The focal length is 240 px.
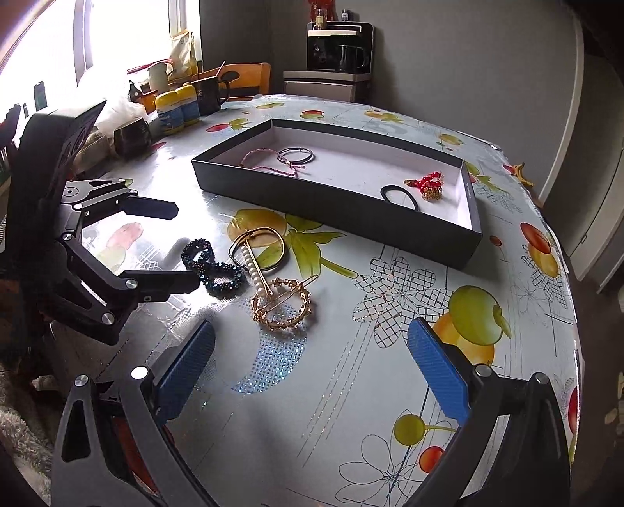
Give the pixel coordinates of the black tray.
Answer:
(335, 203)

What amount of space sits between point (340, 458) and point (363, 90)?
142.1cm

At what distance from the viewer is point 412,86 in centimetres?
103.3

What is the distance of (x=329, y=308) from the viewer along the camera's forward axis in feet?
0.510

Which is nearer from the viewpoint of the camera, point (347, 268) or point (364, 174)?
point (347, 268)

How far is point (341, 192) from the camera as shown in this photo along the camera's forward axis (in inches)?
7.10

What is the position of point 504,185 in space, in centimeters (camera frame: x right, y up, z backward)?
(34.0, 12.3, -30.2)

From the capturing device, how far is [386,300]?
0.159 m

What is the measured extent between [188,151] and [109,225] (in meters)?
0.208

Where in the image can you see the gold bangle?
(259, 249)

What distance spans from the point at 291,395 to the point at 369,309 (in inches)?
2.97

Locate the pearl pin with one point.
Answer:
(253,269)

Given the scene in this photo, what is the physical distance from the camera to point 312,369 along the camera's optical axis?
0.127 meters

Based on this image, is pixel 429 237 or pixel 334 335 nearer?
pixel 334 335

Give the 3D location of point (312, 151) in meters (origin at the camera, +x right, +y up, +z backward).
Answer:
(0.004, 0.148, -0.320)

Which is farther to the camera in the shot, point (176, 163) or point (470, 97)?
point (470, 97)

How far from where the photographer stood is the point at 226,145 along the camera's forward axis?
10.65 inches

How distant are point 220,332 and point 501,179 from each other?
482 mm

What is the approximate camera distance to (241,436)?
0.097 metres

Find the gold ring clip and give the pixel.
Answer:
(282,305)

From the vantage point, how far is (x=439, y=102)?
1.012 metres
